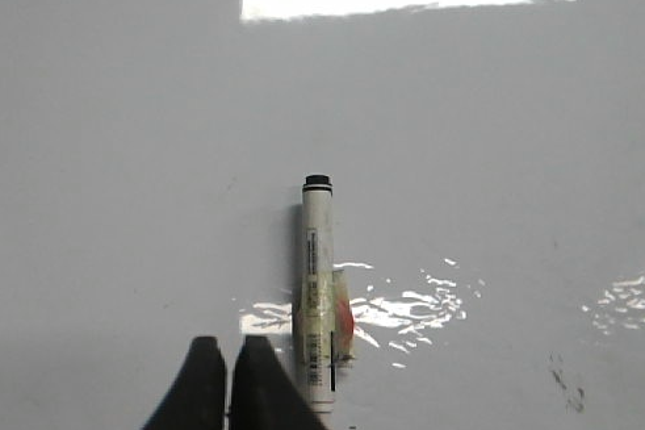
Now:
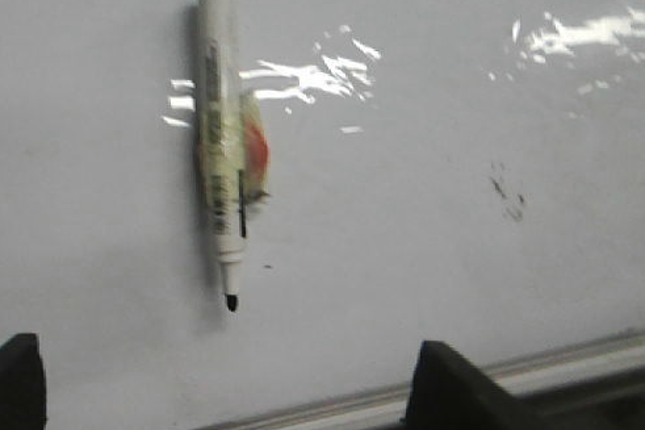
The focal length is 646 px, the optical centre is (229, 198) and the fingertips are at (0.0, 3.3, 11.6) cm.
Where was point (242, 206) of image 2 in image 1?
[333, 363]
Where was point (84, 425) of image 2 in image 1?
out of view
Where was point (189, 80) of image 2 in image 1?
[292, 261]
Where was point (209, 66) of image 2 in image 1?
[310, 247]
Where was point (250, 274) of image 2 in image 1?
out of view
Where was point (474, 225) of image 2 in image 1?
[539, 411]
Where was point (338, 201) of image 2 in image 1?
[414, 375]
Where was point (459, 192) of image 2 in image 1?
[522, 379]
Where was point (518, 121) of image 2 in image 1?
[571, 321]
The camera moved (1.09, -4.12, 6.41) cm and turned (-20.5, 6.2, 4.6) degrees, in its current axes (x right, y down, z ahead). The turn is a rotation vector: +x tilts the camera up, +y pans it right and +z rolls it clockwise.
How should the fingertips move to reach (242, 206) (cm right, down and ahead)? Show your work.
In image 1: (333, 363)
Lens distortion: small
Corrected for the turn = (333, 363) rotated by (20.5, -6.2, -4.6) degrees = (263, 122)
Parallax in y = 122 - 206 = -84 px
Pixels from centre = 122 - 198 = -76 px
Depth = (focal length × move down - pixels from centre × move ahead) / parallax = (646 × (-4.12) - (-76) × 6.41) / (-84) = (-2661.52 - (-487.16)) / (-84) = -2174.36 / (-84) = 25.9 cm
Right of the camera = (x - centre x) × depth / focal length = (242 - 229) × 25.9 / 646 = 0.5 cm
Down from the camera = (y - centre y) × depth / focal length = (206 - 198) × 25.9 / 646 = 0.3 cm
From the fingertips = (right, down, depth) - fingertips = (0.5, 0.3, 25.9) - (0.0, 3.3, 11.6) = (0.5, -3.0, 14.3) cm
If I closed now, would that point be between the fingertips? no
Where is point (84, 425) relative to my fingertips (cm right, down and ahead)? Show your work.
In image 1: out of view, so can't triangulate
Depth by eye ≈ 28.5 cm
Right of the camera ≈ -6.3 cm
Down from the camera ≈ 9.9 cm
From the fingertips = (right, down, depth) - fingertips = (-6.3, 9.9, 28.5) - (0.0, 3.3, 11.6) = (-6.3, 6.6, 16.9) cm
If I closed now, would that point be between the fingertips? no
